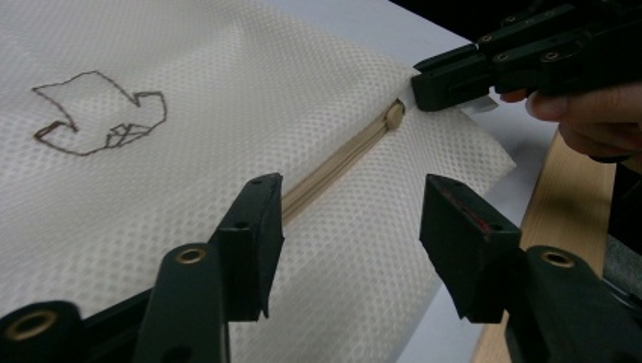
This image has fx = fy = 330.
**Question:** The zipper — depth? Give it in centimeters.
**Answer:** 17.4 cm

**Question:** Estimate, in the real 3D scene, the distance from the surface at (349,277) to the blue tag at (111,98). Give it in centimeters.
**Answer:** I can't spot any blue tag.

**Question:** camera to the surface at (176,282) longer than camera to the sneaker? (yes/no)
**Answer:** I can't tell, because I don't see any sneaker.

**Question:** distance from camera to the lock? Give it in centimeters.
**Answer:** No lock in view, so I can't say.

